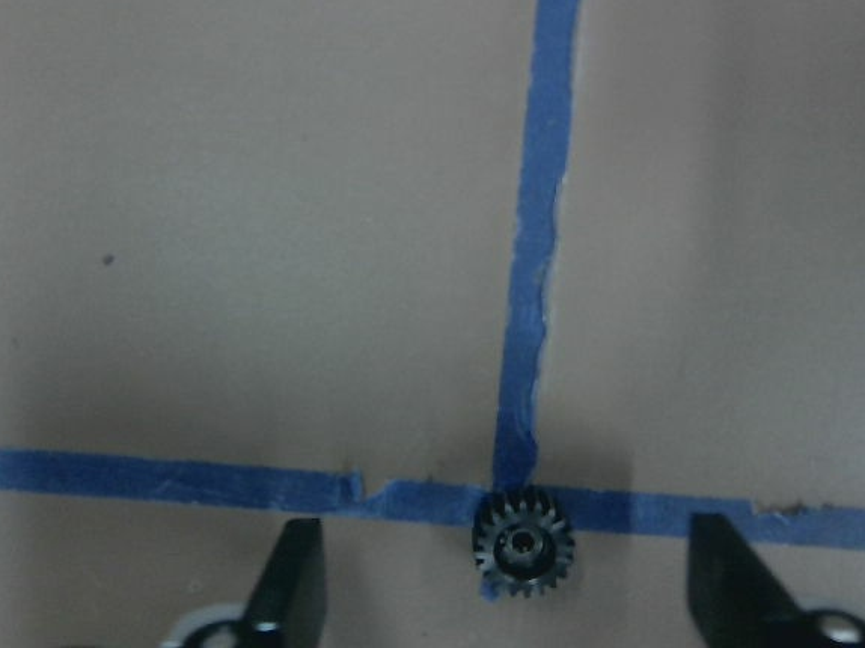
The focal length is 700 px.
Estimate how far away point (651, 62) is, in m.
0.151
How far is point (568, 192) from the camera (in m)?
0.153
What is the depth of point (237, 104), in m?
0.151
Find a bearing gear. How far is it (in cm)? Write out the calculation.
Pixel: (523, 543)
Edge pixels: (514, 491), (531, 593)
Size in the image = √((531 - 514)² + (593 - 491)²) = 103 px
Physical size ≈ 2.2 cm
Depth = focal length × physical size / size in the image = 700 × 2.2 / 103 = 15.0 cm
